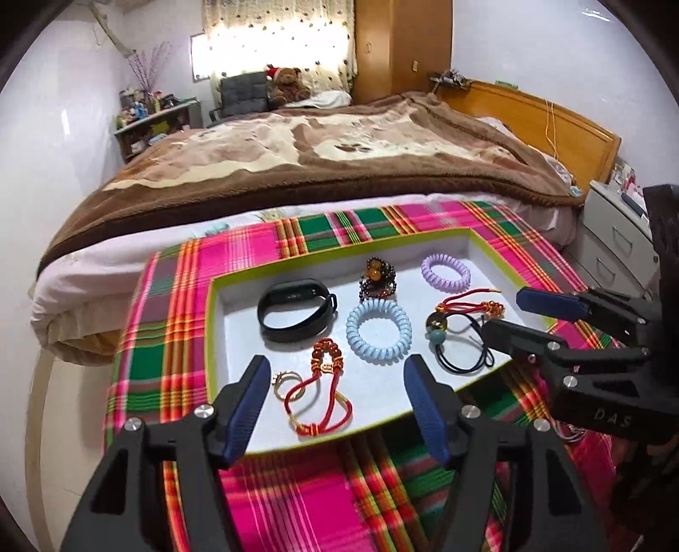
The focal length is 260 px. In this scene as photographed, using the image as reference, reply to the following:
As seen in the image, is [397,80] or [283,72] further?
[283,72]

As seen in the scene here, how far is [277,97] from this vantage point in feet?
5.803

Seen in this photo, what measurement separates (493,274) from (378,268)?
0.134 metres

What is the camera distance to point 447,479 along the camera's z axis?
5.01 inches

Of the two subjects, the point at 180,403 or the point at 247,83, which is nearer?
the point at 180,403

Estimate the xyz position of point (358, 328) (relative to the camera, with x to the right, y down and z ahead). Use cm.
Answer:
(1.8, 3.0, 21.3)

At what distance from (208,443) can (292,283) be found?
0.172 m

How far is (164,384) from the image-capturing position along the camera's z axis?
170 millimetres

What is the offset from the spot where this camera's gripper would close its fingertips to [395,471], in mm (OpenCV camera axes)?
(38, 80, 5)

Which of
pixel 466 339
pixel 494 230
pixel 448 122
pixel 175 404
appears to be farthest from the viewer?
pixel 448 122

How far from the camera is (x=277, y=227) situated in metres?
0.314

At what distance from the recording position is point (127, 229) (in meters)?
0.383

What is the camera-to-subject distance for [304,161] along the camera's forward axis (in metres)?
0.638

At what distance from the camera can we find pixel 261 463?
0.138 metres

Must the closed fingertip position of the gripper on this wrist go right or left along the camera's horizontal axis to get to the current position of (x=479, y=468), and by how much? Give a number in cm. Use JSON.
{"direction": "right", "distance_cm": 3.9}

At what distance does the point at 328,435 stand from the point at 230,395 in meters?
0.095

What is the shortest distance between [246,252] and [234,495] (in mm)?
243

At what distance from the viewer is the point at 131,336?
19.6cm

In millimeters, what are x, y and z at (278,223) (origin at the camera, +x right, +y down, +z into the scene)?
(-74, -86, 319)

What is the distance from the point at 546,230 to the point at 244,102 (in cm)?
235.8

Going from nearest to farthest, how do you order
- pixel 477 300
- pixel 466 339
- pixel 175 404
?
1. pixel 175 404
2. pixel 466 339
3. pixel 477 300

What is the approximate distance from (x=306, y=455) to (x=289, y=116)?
1678 millimetres

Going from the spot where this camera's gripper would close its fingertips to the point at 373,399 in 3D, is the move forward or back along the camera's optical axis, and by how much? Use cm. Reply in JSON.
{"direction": "forward", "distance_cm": 4.0}

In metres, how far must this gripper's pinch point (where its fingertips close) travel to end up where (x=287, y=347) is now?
0.080

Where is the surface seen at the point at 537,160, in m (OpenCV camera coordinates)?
(0.812, -0.530, 0.713)

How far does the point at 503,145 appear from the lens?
0.805 metres
